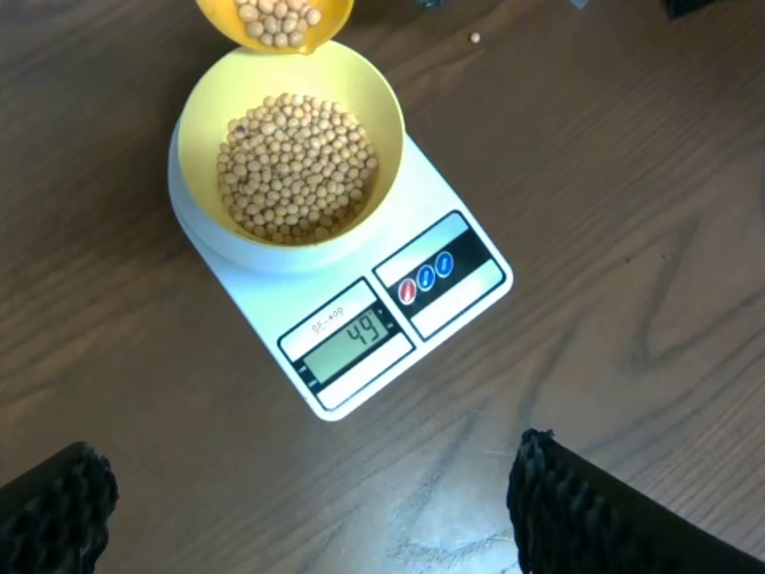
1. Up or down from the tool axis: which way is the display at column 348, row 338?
down
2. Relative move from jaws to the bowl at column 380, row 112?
right 39 mm / up 33 mm / forward 228 mm
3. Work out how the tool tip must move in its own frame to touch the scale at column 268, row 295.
left 26 mm / down 72 mm / forward 213 mm
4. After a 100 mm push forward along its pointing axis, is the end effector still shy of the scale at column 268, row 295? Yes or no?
yes
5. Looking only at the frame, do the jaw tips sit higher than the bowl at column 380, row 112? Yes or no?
no
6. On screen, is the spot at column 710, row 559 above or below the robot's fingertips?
below
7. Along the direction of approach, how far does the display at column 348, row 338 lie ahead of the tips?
200 mm
